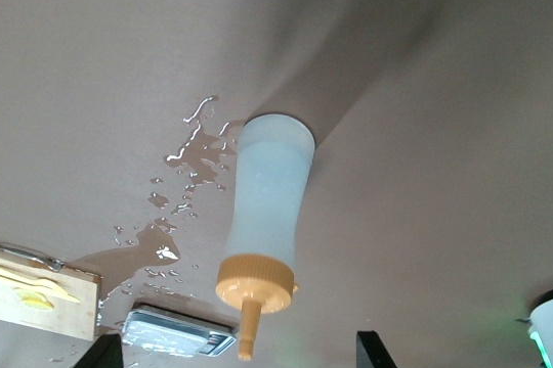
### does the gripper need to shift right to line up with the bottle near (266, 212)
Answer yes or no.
Yes.

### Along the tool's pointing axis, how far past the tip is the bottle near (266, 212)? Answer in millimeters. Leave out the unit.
133

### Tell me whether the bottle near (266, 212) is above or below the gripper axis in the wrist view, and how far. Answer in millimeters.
up 30

